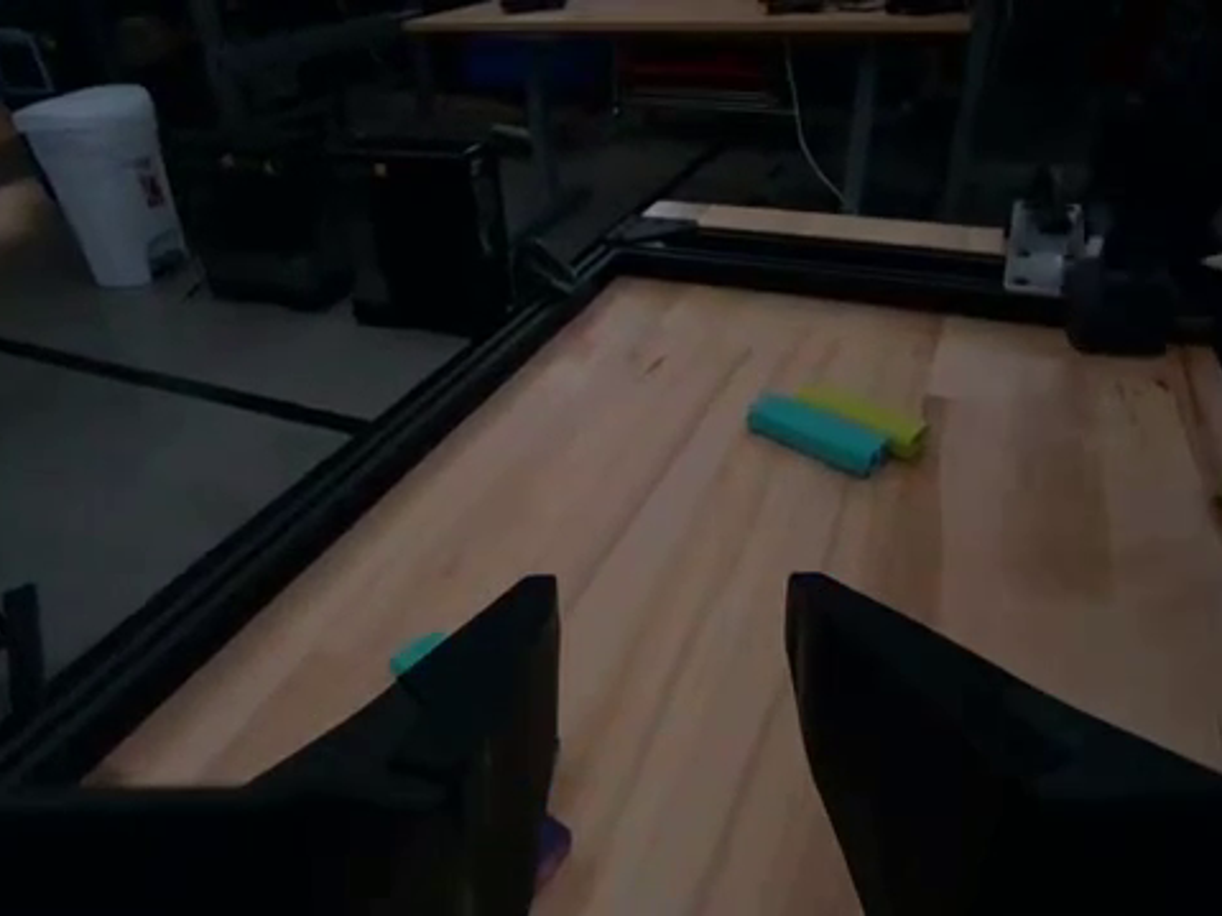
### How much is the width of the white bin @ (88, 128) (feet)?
1.2 feet

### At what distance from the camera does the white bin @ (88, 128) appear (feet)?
9.0 feet

